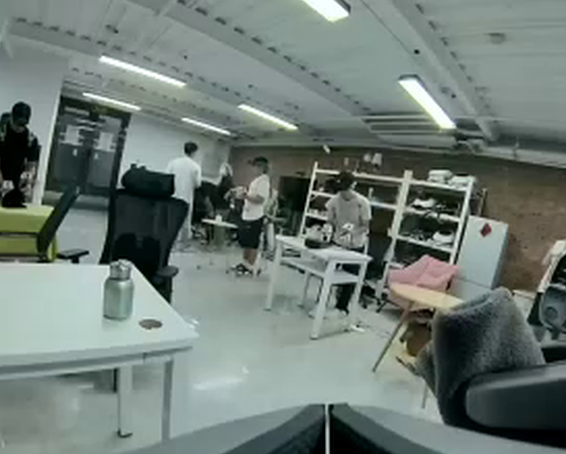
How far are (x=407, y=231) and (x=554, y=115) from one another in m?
2.511

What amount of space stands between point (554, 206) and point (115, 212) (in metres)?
4.863

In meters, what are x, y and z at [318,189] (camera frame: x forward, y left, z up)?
(5.514, -0.614, 0.666)

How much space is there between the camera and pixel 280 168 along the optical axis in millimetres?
6360

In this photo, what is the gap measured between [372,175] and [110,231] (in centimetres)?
394.1

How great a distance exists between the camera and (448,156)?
4.429 metres

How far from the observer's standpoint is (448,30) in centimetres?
227.0

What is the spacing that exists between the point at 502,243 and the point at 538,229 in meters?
0.736

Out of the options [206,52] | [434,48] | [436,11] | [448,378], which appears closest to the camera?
[448,378]

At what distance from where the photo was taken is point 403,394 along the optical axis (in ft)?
6.301

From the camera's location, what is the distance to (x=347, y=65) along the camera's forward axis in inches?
138.97

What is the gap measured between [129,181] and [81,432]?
1434 millimetres

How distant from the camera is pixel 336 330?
9.608 ft

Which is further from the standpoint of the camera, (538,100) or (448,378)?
(538,100)

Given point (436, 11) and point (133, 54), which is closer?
point (436, 11)

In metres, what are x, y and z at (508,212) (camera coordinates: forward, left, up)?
(3.735, -3.140, 0.254)

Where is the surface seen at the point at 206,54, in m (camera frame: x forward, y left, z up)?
(4.176, 1.111, 2.424)

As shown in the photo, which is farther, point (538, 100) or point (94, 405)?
point (538, 100)

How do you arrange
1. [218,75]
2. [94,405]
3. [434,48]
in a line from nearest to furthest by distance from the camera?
1. [94,405]
2. [434,48]
3. [218,75]

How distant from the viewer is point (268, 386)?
6.079 ft

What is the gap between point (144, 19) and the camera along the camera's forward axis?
3350 millimetres

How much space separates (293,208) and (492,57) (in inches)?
155.56

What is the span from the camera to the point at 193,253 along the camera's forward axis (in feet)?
16.196
